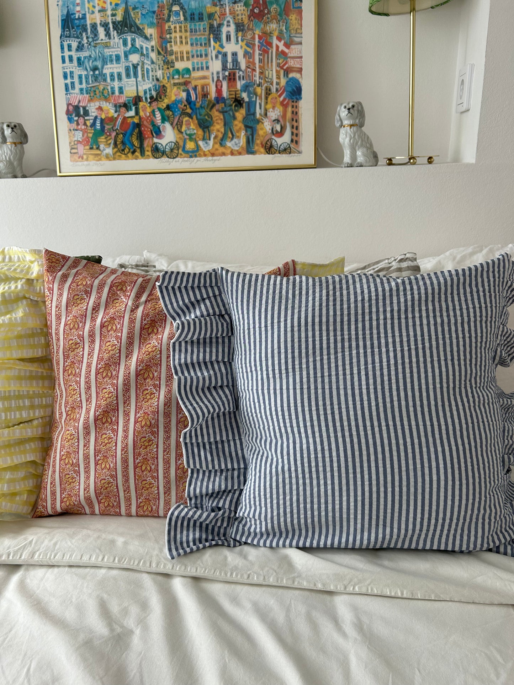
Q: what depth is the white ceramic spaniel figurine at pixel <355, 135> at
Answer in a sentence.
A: The z-distance from the camera to the white ceramic spaniel figurine at pixel <355, 135> is 183 cm.
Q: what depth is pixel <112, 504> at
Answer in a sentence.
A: The z-distance from the camera to pixel <112, 504> is 143 cm.
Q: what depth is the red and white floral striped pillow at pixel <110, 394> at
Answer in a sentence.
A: The z-distance from the camera to the red and white floral striped pillow at pixel <110, 394> is 142 cm.
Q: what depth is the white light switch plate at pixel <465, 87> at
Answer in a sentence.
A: The z-distance from the camera to the white light switch plate at pixel <465, 87> is 184 cm.
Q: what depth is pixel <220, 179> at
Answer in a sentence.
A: The z-distance from the camera to pixel <220, 179> is 186 cm.
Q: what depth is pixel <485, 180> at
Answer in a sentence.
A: The z-distance from the camera to pixel <485, 180> is 178 cm.
